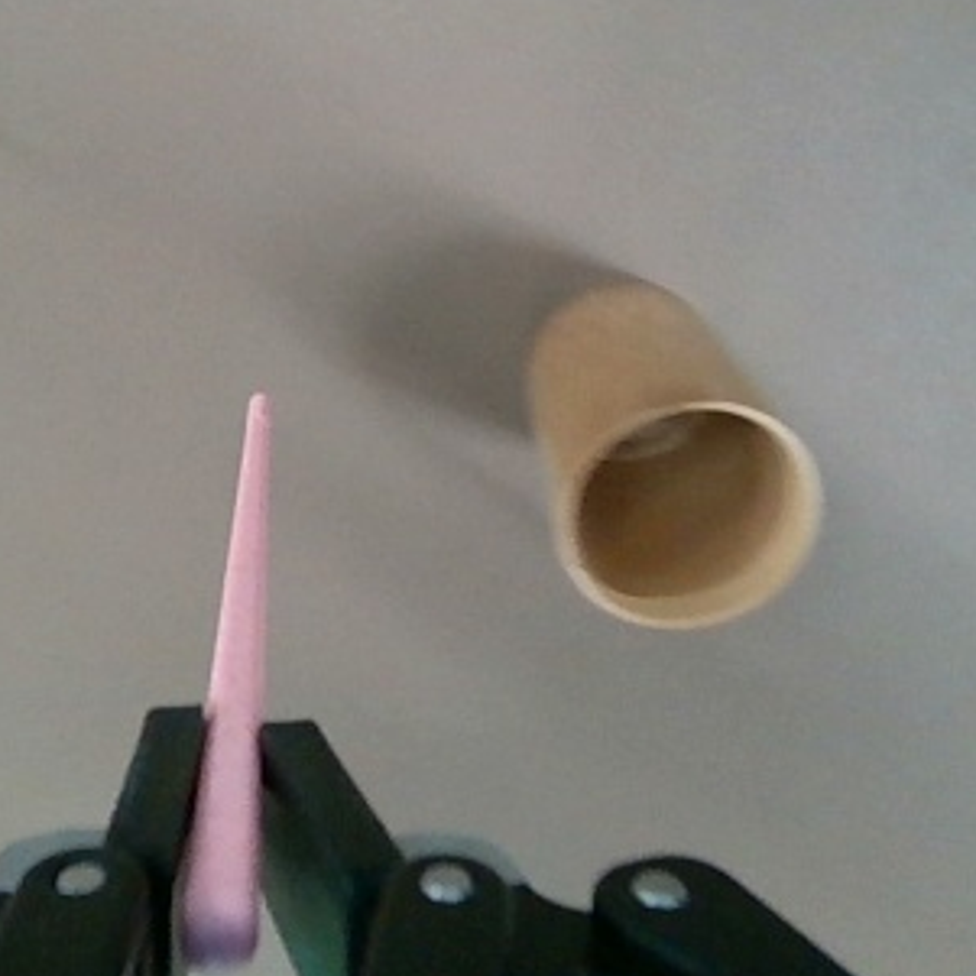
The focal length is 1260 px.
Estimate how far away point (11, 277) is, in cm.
51.5
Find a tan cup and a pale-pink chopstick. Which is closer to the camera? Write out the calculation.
Tan cup: pixel (685, 494), depth: about 47.4 cm
Pale-pink chopstick: pixel (222, 873), depth: about 13.1 cm
Depths: 13.1 < 47.4
Closer to the camera: pale-pink chopstick
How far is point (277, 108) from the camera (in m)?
0.49
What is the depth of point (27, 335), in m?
0.52
